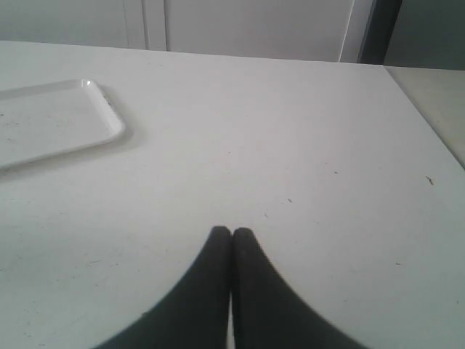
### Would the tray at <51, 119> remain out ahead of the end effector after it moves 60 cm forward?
no

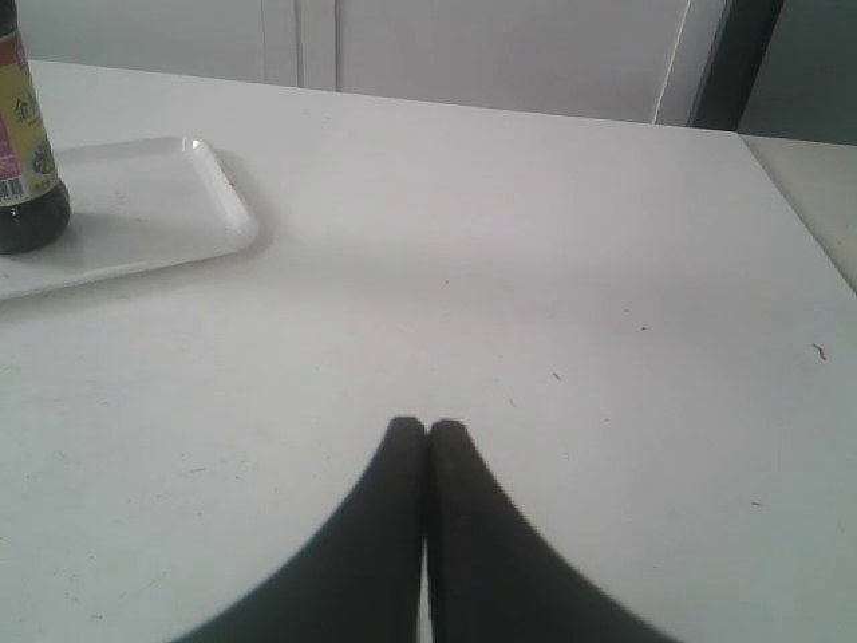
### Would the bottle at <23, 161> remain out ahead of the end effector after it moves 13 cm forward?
yes

